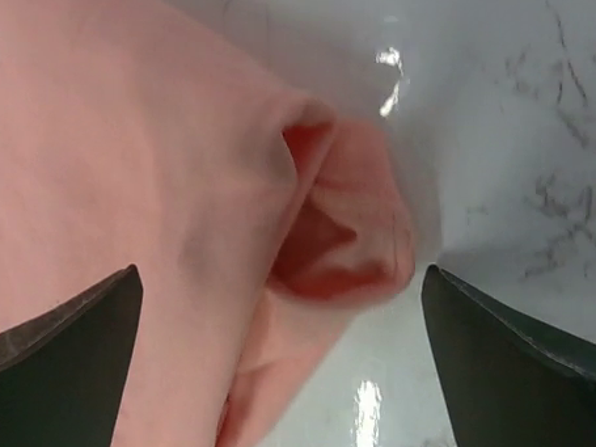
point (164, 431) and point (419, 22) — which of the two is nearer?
point (419, 22)

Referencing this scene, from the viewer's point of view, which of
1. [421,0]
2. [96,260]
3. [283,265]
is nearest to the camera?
[421,0]

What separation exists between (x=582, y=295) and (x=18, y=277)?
0.20 metres

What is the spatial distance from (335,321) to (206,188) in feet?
0.19

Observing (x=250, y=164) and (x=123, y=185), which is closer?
(x=250, y=164)

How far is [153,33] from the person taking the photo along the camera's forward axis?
0.460ft

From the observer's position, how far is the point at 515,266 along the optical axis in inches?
5.51

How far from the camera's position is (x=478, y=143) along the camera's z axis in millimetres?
133

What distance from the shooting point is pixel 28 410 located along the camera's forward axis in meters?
0.08

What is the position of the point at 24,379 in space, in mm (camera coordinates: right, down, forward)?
(-45, 26, 83)

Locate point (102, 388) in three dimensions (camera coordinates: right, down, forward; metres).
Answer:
(-0.045, 0.038, 0.117)

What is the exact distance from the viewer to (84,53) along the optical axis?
148 mm

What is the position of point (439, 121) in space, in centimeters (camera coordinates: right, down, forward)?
(3.7, -2.7, 13.6)

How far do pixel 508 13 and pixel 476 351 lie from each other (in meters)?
0.08

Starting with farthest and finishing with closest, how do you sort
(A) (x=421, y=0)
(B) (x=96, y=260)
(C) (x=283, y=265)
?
(B) (x=96, y=260) > (C) (x=283, y=265) > (A) (x=421, y=0)

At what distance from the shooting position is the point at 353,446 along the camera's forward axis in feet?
0.63

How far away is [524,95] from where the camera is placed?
0.12 metres

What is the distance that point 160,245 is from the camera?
0.537 feet

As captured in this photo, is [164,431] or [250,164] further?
[164,431]

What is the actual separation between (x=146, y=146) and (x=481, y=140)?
9.4cm

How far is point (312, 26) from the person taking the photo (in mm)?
143

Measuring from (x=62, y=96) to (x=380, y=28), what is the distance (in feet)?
0.33

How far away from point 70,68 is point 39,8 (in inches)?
0.78
